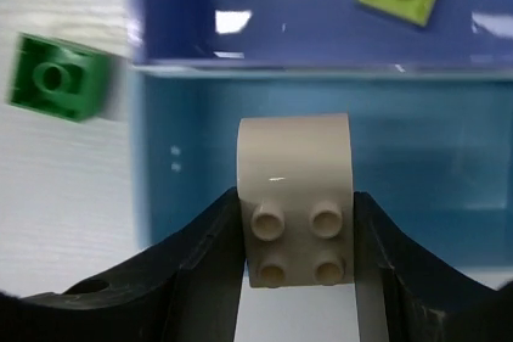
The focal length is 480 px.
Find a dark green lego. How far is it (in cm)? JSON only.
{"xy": [60, 77], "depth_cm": 20.9}
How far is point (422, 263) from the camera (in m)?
0.09
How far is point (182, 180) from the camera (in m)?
0.21
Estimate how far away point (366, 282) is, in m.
0.10
